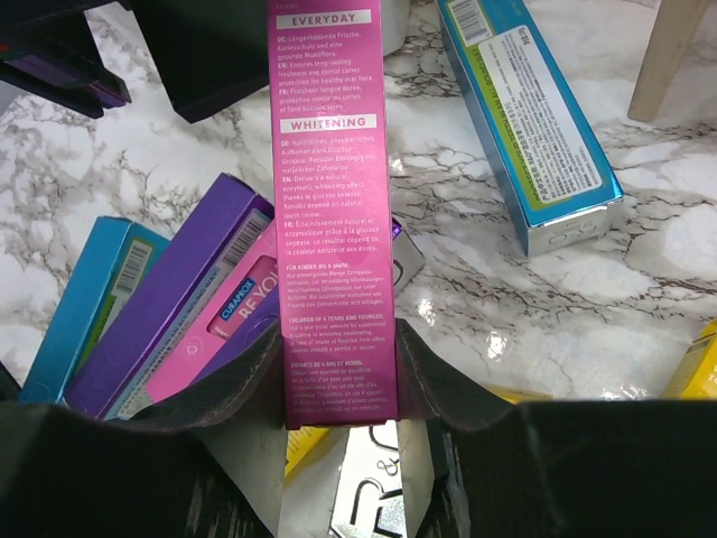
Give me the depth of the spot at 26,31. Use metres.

0.102 metres.

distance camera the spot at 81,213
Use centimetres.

42.1 centimetres.

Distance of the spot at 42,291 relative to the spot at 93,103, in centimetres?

33.3 centimetres.

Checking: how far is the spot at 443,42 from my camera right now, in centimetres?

33.4 centimetres.

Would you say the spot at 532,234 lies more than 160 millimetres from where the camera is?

Yes.

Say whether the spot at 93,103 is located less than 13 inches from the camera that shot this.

Yes.

